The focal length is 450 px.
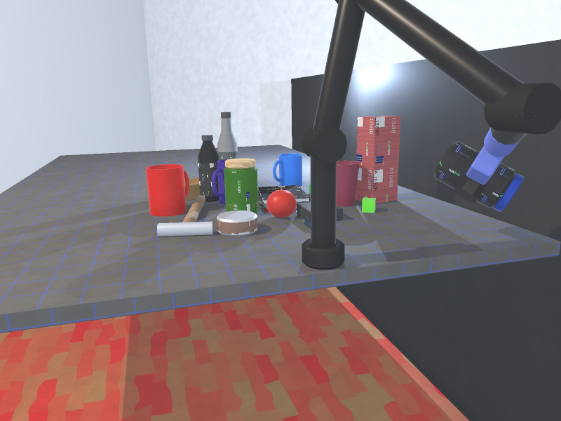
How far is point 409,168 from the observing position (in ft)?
4.808

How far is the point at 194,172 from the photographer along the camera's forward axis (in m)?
1.719

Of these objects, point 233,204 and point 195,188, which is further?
point 195,188

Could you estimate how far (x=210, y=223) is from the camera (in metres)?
0.918

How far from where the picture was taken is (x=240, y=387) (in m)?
1.446

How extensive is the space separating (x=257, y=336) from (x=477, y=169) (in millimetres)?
1300

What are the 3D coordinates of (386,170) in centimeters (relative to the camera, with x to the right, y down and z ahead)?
(27.0, -10.1, 115.3)

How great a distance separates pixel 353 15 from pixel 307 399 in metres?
1.128

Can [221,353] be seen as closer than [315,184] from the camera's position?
No

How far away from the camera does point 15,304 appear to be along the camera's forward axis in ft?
2.047

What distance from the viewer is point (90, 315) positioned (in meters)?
0.634

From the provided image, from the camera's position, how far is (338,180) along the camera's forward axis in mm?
1120

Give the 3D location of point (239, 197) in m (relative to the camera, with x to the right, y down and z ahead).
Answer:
(-0.094, -0.030, 1.037)

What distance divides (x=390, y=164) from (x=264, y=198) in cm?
34.2

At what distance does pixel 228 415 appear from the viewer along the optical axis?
131.9 centimetres

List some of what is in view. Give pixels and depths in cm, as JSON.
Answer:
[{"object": "cup", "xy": [346, 182], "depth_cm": 111.6}, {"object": "bottle", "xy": [207, 168], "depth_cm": 119.8}, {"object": "cube", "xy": [368, 205], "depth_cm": 107.2}, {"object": "jar", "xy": [241, 185], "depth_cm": 103.1}]

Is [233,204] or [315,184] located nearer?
[315,184]

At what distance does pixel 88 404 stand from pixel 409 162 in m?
1.259
